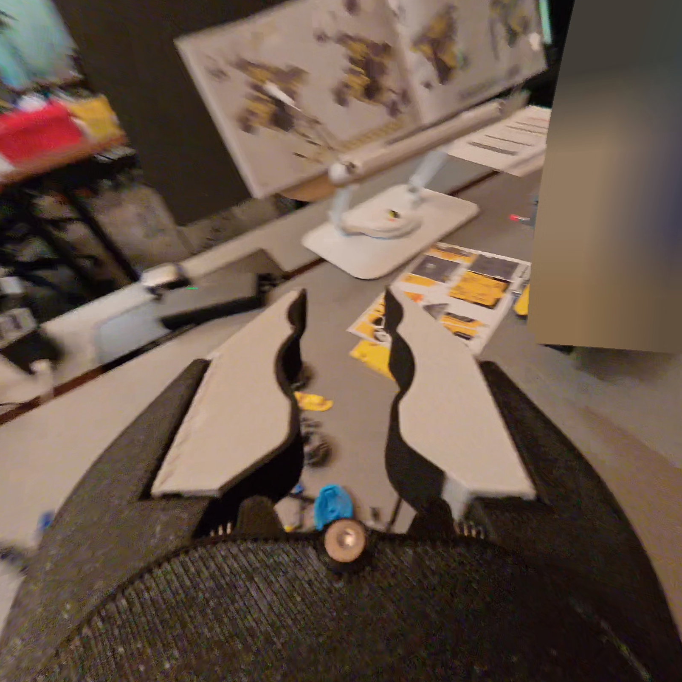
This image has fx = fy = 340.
From the viewpoint of this photo, the spot at 38,379 is 42 cm away.
The distance between the camera and the spot at 500,253 comes out to 41 cm.
The depth of the white stand near 388,234 is 47 cm.
The depth of the open instruction booklet near 362,62 is 30 cm.
The spot at 478,213 sits 48 cm from the camera.
Between the spot at 57,16 and the spot at 29,527, the greater distance from the camera belongs to the spot at 29,527.
From the viewpoint of this photo, the spot at 35,139 is 117 cm away.
